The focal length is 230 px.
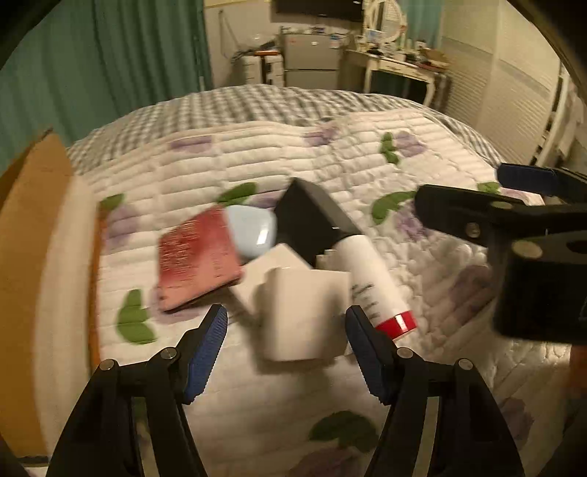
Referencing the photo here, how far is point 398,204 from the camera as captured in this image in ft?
0.595

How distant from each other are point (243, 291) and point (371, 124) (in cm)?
23.1

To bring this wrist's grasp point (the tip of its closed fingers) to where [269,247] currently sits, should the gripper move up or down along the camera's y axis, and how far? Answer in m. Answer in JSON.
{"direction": "up", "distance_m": 0.038}

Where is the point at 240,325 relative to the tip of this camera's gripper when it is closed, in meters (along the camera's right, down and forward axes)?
(-0.028, 0.013, 0.009)

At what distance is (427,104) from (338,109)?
199.4cm

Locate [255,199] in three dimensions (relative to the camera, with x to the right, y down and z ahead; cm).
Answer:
(-2.5, -4.5, 19.5)

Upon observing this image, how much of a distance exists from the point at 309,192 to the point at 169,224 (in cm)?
12.1

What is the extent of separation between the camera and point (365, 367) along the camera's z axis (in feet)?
0.261

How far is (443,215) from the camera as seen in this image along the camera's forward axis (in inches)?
2.77

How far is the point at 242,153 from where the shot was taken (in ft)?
0.631

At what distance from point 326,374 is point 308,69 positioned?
1731 millimetres

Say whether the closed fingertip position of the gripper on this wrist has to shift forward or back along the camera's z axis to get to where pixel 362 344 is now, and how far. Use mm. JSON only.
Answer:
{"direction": "back", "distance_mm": 44}

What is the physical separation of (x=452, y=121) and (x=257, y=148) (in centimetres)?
31.5

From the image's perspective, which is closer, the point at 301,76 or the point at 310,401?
the point at 310,401

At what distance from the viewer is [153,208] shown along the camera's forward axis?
0.572 ft

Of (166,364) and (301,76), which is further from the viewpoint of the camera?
(301,76)

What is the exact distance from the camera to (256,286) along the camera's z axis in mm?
145

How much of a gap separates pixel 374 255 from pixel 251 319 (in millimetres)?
90

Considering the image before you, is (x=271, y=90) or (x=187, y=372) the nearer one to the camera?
(x=187, y=372)

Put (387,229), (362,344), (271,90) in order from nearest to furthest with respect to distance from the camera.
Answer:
(362,344) < (387,229) < (271,90)

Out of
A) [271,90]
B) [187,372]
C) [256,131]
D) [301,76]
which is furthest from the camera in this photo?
[301,76]

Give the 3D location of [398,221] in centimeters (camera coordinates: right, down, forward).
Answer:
(9.7, -2.6, 17.3)

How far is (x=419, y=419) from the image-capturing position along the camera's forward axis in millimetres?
41

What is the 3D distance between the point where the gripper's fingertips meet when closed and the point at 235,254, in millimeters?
47

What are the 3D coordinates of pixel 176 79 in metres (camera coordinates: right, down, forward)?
(-0.892, -1.434, 1.312)

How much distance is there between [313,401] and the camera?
0.365ft

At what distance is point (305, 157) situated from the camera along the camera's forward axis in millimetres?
212
